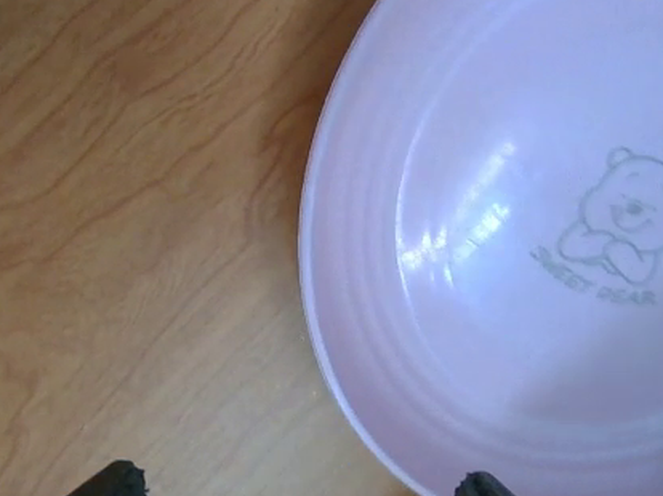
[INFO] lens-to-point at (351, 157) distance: 17 cm
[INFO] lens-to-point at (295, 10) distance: 17 cm
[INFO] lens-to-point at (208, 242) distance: 18 cm
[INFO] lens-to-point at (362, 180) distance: 17 cm
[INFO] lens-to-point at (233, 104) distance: 17 cm
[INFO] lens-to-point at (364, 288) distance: 18 cm
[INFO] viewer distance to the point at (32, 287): 18 cm
